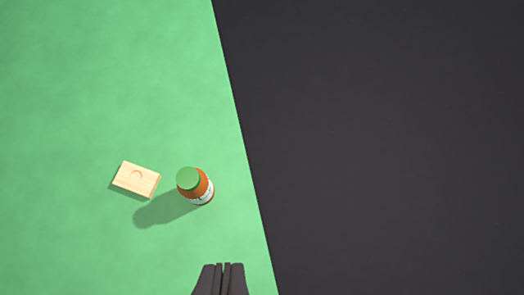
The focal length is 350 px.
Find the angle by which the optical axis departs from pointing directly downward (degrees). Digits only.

18

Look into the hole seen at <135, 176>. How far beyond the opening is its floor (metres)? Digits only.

0.003

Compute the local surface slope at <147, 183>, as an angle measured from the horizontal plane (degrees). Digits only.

0

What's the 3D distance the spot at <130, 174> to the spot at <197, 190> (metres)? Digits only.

0.138

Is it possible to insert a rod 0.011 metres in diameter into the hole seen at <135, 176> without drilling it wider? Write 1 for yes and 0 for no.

1

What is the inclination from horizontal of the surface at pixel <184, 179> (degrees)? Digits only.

0

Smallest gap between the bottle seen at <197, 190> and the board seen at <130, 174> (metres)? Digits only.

0.046

